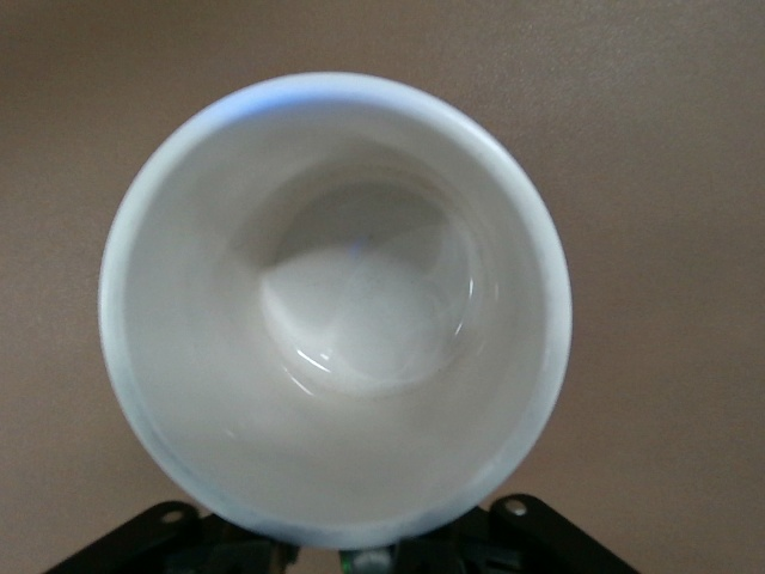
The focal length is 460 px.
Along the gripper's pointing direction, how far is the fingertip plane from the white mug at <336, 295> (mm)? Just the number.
6
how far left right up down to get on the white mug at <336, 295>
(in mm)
left by 6 and up by 57
